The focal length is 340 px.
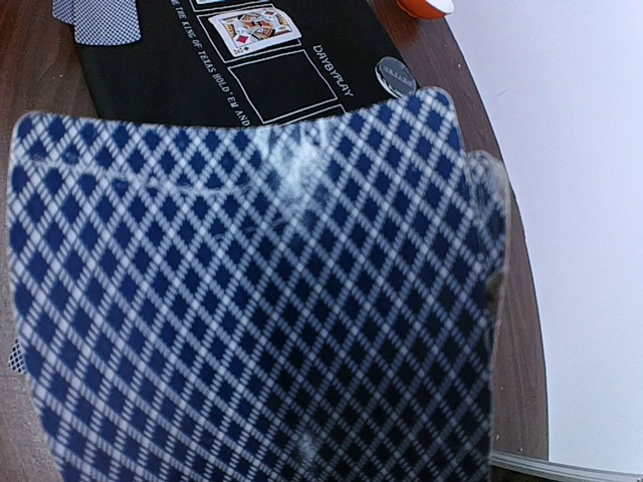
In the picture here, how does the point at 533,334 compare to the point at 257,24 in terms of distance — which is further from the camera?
the point at 533,334

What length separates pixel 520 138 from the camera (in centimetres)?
48.3

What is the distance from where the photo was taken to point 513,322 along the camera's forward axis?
1.375 ft

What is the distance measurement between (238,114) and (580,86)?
0.495m

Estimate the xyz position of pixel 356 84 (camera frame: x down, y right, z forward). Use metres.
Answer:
(-0.173, 0.034, 0.355)

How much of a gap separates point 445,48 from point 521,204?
29.6 cm

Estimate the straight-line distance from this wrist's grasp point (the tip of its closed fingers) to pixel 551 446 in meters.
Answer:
0.594

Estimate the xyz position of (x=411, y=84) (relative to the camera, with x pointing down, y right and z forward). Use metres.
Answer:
(-0.196, 0.109, 0.394)

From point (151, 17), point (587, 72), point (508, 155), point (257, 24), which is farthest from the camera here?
point (508, 155)

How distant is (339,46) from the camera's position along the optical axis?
0.357 m

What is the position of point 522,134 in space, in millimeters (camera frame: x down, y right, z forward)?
(-173, 324, 479)

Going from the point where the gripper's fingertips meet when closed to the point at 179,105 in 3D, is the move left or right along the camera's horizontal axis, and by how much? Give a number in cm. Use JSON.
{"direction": "left", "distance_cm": 12.2}

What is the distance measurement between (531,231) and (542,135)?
15.7 cm

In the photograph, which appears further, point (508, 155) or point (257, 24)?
point (508, 155)

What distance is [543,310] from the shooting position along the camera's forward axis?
463mm

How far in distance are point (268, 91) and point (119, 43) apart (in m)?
0.148

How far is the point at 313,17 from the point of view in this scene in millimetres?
349

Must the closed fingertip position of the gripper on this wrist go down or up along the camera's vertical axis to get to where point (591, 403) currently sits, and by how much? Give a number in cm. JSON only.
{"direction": "down", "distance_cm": 20.5}

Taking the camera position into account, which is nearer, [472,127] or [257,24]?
[257,24]

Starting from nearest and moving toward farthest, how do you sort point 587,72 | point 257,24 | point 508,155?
point 257,24 < point 587,72 < point 508,155

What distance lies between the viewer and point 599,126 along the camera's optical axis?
37.2cm

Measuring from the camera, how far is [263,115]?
28.8cm

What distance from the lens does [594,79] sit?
364mm

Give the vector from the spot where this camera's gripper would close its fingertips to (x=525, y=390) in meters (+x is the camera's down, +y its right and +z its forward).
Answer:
(0.168, 0.293, 0.317)

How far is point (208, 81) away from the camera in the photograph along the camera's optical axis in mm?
267

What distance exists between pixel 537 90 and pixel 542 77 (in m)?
0.025

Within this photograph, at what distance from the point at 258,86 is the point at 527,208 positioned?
0.445 m
